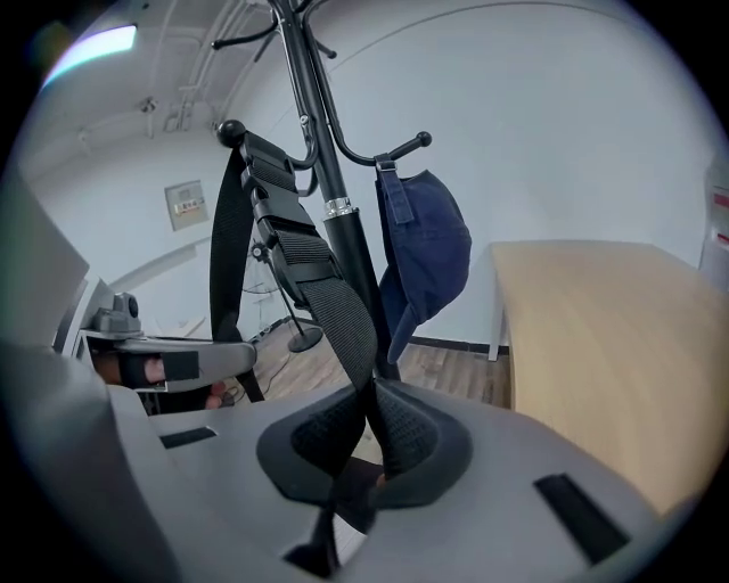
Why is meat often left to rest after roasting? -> Resting lets the juices settle back through the meat, so less is lost when it is carved.
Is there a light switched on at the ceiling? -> Yes, a bright light is glowing on the ceiling at the upper left.
Calculate the distance from the blue cap at column 427, row 244 to point column 378, row 150. -> 109.8cm
Taking the blue cap at column 427, row 244 as the reference, how far behind it is point column 416, row 382 in depth? -> 91.5cm
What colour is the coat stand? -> Black
Which one is more distant from the lens: point column 321, row 156 or point column 501, row 326? -> Point column 501, row 326
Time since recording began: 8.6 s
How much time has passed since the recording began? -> 8.6 seconds
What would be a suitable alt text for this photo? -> A fisheye view of a black coat stand holding a strap and a cap, beside a wooden table in a pale-walled room.
